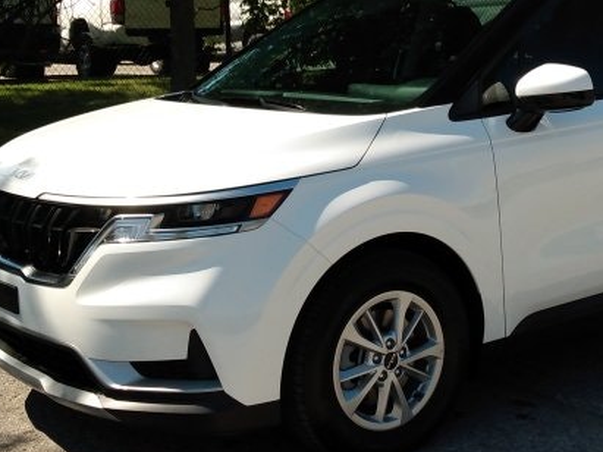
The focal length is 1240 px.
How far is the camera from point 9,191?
469cm

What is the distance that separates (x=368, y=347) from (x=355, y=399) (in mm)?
193

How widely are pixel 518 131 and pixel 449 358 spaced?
91cm

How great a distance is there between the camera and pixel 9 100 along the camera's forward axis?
14195 millimetres

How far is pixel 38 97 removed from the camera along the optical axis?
14.4 metres

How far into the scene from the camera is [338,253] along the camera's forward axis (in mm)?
4244

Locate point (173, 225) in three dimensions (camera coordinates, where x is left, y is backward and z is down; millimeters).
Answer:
(418, -4130, -3)

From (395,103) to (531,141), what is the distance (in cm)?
56

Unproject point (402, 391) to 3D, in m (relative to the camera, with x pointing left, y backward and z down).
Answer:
(-0.37, -4.55, 0.60)

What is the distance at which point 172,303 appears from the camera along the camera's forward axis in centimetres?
407

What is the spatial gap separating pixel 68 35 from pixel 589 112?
1156 centimetres

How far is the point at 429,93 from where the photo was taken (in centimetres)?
474

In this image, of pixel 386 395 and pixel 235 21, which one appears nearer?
pixel 386 395

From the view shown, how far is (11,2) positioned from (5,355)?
8.78 metres

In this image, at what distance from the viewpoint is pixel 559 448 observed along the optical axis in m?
4.64

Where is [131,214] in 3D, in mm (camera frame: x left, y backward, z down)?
(564, -4178, -37)

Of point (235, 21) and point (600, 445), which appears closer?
point (600, 445)

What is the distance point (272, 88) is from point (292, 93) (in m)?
0.20

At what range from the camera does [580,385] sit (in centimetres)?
537

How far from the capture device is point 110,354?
13.7 feet
